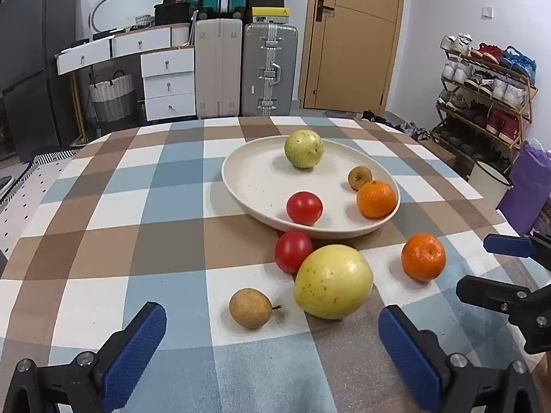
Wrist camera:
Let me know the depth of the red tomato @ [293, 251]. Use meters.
~0.216 m
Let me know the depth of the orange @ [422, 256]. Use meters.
~0.213 m
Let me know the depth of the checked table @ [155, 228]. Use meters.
~0.261 m
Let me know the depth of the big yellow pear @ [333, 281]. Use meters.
~0.164 m
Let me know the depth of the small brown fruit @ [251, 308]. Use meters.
~0.173 m
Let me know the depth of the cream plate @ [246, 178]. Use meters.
~0.335 m
